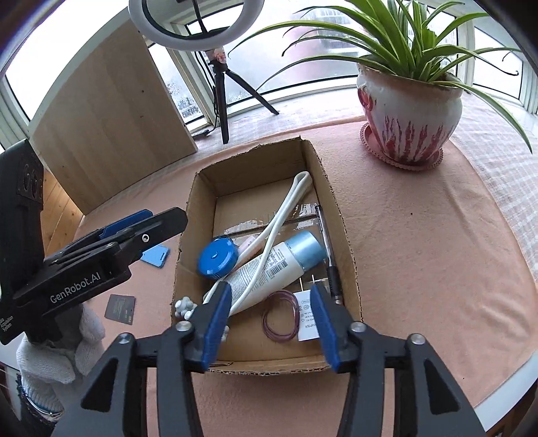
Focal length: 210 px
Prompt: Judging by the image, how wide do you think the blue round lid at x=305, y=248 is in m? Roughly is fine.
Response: 0.03

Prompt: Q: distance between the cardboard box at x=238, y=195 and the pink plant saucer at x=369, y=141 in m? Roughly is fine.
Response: 0.24

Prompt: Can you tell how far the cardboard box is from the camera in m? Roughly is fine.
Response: 0.32

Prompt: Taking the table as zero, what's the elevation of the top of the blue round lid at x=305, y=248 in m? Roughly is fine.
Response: 0.03

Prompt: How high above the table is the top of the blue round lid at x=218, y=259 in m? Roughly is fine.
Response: 0.04

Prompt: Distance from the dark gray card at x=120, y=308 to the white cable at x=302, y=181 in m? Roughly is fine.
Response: 0.37

